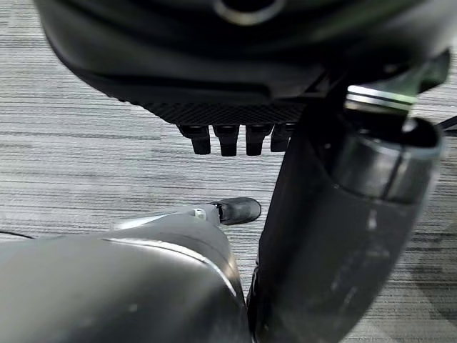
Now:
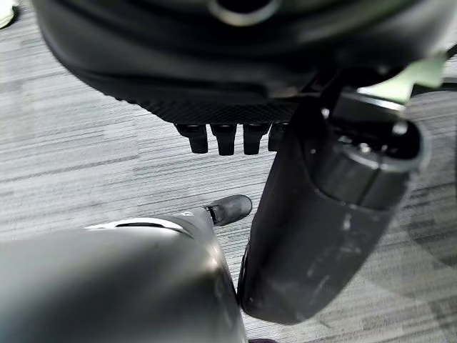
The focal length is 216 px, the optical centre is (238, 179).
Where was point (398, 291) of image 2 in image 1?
[389, 333]
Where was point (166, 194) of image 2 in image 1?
[178, 181]
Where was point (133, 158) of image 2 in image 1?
[154, 139]
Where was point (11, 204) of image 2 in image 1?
[27, 157]
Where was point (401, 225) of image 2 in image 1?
[407, 266]
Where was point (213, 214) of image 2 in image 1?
[221, 211]
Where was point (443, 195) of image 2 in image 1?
[456, 245]
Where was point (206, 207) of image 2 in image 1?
[215, 204]
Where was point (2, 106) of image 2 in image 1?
[39, 60]
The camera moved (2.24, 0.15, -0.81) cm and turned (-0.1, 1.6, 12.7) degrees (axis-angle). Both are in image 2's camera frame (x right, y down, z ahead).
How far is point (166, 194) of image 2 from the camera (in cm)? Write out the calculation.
In image 1: (178, 181)
Lens distortion: small
Corrected for the turn = (178, 181) rotated by (0.1, -1.6, -12.7) degrees = (173, 195)
Parallax in x = 173 - 166 = 7 px, too small to triangulate
Depth ≈ 57.3 cm
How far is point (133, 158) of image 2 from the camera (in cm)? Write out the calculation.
In image 1: (154, 139)
Lens distortion: small
Corrected for the turn = (154, 139) rotated by (0.1, -1.6, -12.7) degrees = (140, 158)
Parallax in x = 140 - 133 = 7 px, too small to triangulate
Depth ≈ 58.7 cm
